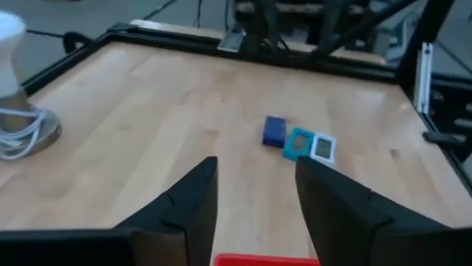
<question>what correction lines the end effector up with the red basket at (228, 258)? horizontal and vertical
In inches, please.</question>
<answer>left by 0.4 inches, down by 5.5 inches</answer>
<question>What's the approach-axis offset to the red basket from the fingertips (inches)?</question>
<answer>~3.5 inches</answer>
